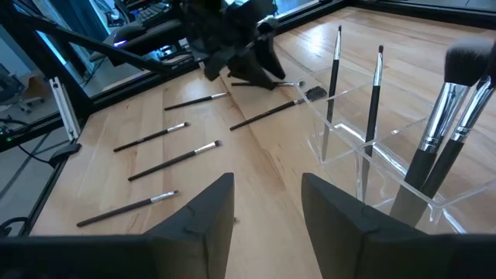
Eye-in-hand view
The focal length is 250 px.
Give me a length estimate for the silver ferrule at column 453, row 91. Roughly is fine.
46 mm
Between the silver ferrule at column 453, row 91 and the slim brush at column 335, row 70, which is nearer the lens?
The silver ferrule
